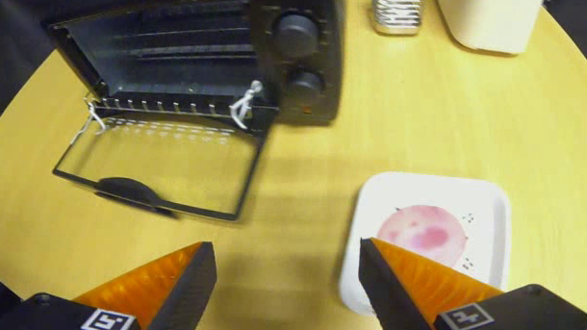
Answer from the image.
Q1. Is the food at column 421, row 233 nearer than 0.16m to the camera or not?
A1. nope

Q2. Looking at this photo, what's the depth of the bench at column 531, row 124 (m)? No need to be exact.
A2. 0.31

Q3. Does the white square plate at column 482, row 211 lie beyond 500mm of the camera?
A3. nope

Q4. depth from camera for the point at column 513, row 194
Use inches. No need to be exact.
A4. 11

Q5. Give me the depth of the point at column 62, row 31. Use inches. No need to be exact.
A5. 10

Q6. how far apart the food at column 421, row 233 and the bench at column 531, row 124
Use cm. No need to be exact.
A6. 22

